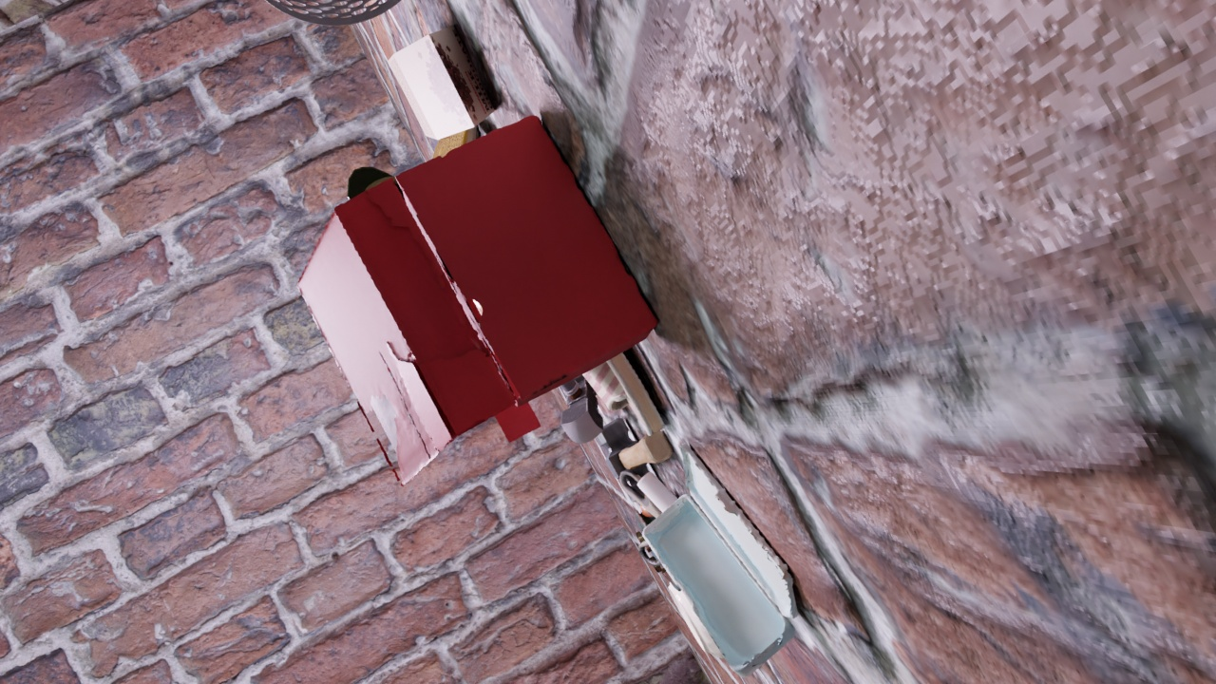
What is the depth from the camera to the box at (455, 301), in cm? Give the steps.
Opposite edges: (339, 368), (605, 226)
True size parallel to the image plane ≈ 24.9 cm
Size in the image = √((605 - 339)² + (368 - 226)²) = 302 px
Focal length ≈ 870 px
Distance from the camera = focal length × true size / size in the image = 870 × 24.9 / 302 = 71.7 cm
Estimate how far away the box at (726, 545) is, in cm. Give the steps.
Opposite edges: (682, 444), (743, 674)
True size parallel to the image plane ≈ 22.2 cm
Size in the image = √((743 - 682)² + (674 - 444)²) = 238 px
Distance from the camera = focal length × true size / size in the image = 870 × 22.2 / 238 = 81.2 cm
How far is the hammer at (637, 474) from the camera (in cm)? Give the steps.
Opposite edges: (619, 418), (663, 511)
True size parallel to the image plane ≈ 13.3 cm
Size in the image = √((663 - 619)² + (511 - 418)²) = 103 px
Distance from the camera = focal length × true size / size in the image = 870 × 13.3 / 103 = 112.3 cm
